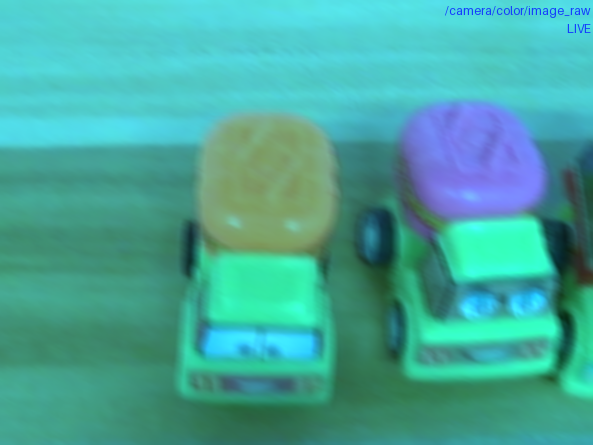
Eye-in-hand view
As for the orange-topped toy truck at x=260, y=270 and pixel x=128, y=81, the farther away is pixel x=128, y=81.
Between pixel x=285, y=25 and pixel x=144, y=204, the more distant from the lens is pixel x=285, y=25.
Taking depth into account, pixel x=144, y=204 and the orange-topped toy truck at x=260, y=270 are 0.053m apart.
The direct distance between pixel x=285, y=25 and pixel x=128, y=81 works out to 0.049m.
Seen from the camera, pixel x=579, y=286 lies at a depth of 0.143m.
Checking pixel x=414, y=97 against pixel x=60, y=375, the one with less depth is pixel x=60, y=375.
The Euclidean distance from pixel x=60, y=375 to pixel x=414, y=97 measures 0.117m.
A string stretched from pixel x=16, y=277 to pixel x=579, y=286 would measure 0.119m.
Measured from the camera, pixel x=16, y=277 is 0.148m away.
